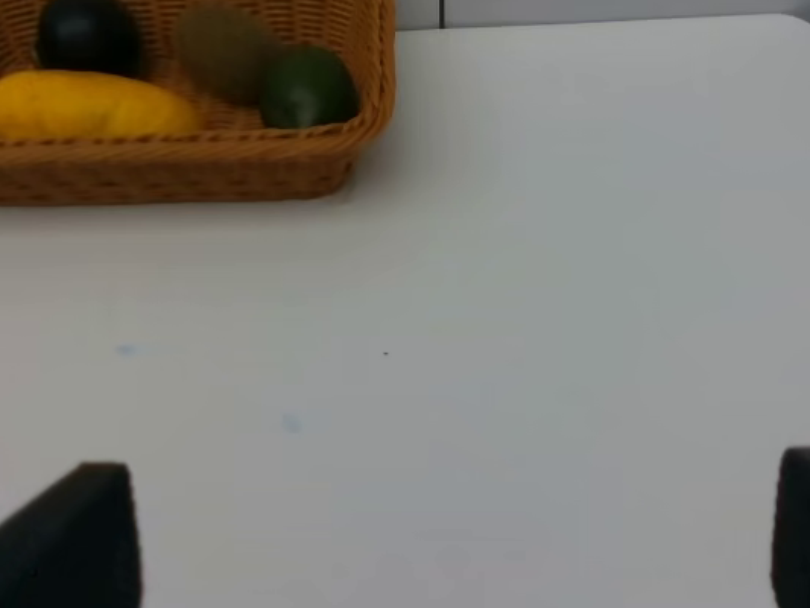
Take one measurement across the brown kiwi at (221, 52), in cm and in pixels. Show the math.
Actual span ≈ 5.2 cm
Endpoints: (205, 89), (240, 11)
Span in the image = √((240 − 205)² + (89 − 11)²) = 85 px
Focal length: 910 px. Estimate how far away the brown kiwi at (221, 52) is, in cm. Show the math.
Depth = focal length × actual span / span in the image = 910 × 5.2 / 85 = 55.7 cm
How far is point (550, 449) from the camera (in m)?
0.398
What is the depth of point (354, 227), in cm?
50.1
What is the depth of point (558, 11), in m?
0.634
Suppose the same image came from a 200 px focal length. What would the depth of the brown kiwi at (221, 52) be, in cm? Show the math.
Depth = focal length × actual span / span in the image = 200 × 5.2 / 85 = 12.2 cm
